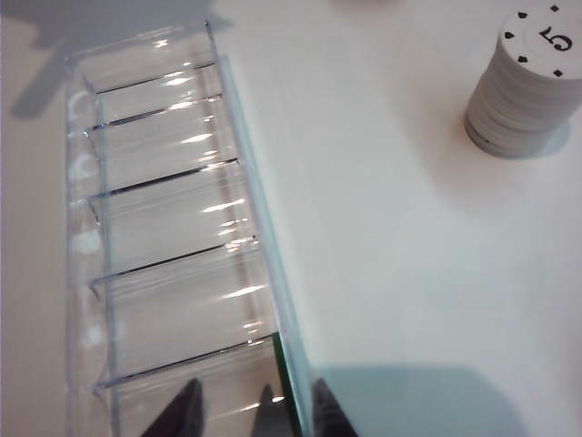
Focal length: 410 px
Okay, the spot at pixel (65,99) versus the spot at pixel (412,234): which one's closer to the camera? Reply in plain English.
That's the spot at pixel (412,234).
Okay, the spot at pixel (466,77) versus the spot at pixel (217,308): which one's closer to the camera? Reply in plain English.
That's the spot at pixel (217,308).
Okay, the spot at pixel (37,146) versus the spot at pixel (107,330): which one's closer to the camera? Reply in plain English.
That's the spot at pixel (107,330).
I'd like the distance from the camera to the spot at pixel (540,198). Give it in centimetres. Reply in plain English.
It's roughly 18 centimetres from the lens.
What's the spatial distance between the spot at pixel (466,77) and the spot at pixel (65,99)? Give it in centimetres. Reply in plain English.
They're about 22 centimetres apart.
